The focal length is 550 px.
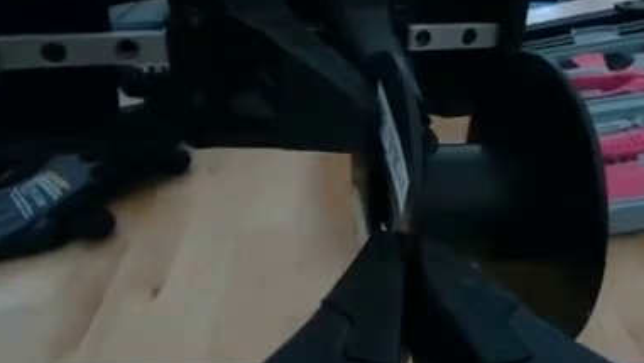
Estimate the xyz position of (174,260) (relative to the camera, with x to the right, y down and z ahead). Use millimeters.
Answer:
(-104, 56, 397)

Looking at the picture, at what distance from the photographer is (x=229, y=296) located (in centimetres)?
34.9

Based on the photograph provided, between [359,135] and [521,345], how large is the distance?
0.225 feet

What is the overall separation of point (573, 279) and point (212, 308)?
26.5 centimetres

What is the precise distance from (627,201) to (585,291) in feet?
0.724

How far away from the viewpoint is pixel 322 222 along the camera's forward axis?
395 millimetres

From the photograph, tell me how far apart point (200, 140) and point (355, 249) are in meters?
0.209

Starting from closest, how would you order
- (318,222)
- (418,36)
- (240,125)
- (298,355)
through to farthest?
(298,355) → (240,125) → (418,36) → (318,222)

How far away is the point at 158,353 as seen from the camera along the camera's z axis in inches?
12.69

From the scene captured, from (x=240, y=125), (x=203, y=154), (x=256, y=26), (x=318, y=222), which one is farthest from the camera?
(x=203, y=154)

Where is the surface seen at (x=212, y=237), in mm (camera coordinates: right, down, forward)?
(-80, 41, 411)

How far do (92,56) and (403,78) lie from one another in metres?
0.099

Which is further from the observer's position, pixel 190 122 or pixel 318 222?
pixel 318 222

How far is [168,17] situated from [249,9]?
0.026 metres

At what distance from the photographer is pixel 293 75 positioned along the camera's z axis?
0.131m

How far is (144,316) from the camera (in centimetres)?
35.3

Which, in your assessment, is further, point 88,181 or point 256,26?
point 88,181

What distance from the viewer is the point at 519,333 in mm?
65

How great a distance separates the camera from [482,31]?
0.202 meters

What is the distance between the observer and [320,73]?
0.124 m

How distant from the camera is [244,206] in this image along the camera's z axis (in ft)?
1.427

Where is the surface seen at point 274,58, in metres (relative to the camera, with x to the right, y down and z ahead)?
(-0.012, -0.031, 0.137)
